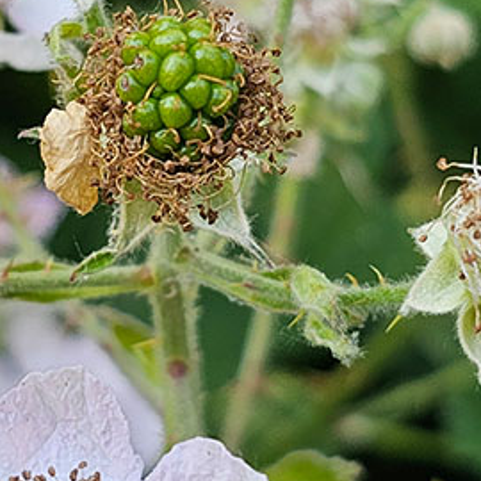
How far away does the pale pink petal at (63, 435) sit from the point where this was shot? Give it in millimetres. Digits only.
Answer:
138
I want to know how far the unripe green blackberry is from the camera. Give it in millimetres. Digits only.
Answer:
132
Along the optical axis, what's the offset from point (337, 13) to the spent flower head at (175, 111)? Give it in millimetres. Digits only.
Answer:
-52
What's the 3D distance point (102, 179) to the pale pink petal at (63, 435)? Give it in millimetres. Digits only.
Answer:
19
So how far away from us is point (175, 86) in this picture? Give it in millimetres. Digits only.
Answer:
132
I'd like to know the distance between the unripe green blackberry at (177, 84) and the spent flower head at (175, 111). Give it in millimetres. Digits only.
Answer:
2
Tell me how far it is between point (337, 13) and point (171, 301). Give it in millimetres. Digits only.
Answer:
48
